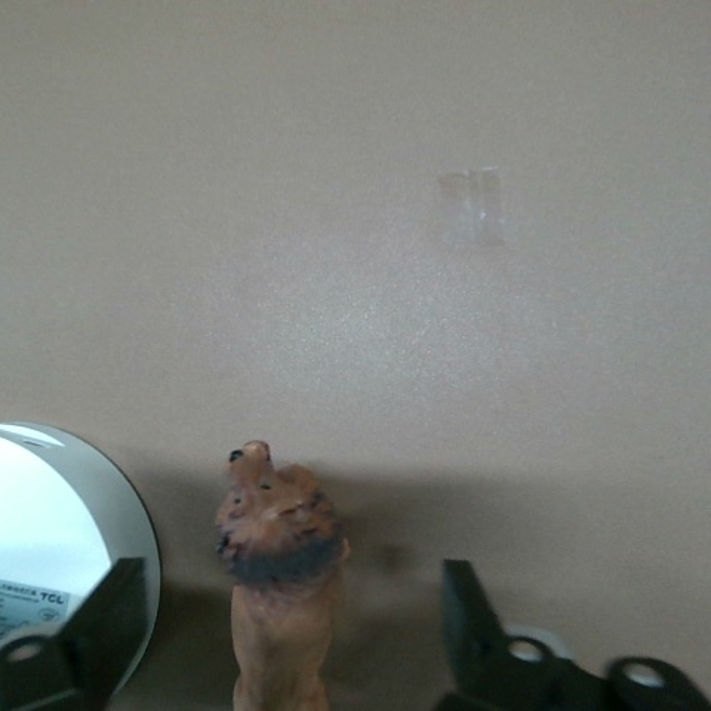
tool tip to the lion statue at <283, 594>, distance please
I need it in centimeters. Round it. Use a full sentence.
The gap from the gripper tips to the lion statue at <283, 594> is around 2 cm.
